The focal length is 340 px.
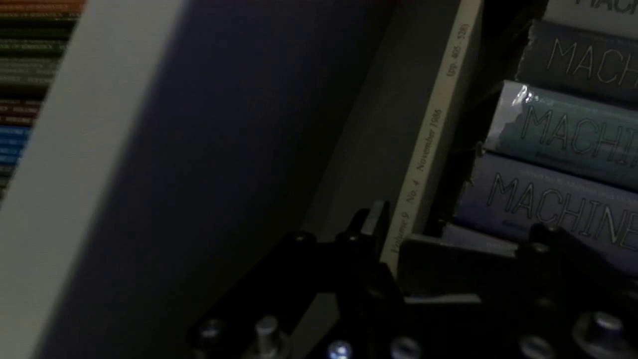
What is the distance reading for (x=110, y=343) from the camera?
103 mm

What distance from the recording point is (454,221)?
197mm

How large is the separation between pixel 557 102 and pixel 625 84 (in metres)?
0.038

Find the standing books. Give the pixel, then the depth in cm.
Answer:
[563,125], 18.4 cm

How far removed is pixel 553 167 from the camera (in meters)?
0.190

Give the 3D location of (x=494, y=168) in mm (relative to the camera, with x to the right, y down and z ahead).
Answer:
(101, -6, 191)

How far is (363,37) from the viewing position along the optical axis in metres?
0.275

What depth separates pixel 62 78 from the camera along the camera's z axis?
0.078 meters

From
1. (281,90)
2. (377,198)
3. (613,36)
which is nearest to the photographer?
(281,90)

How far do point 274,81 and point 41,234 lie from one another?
96 mm

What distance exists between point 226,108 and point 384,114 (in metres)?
0.276

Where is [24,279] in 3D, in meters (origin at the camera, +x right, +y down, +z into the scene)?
(-0.065, 0.023, 0.076)

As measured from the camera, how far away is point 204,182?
0.119 metres

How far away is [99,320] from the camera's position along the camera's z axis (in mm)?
93

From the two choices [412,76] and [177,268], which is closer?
[177,268]

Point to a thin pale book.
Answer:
[430,135]

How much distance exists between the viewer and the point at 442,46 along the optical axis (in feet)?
1.168

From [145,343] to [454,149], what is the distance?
212 mm
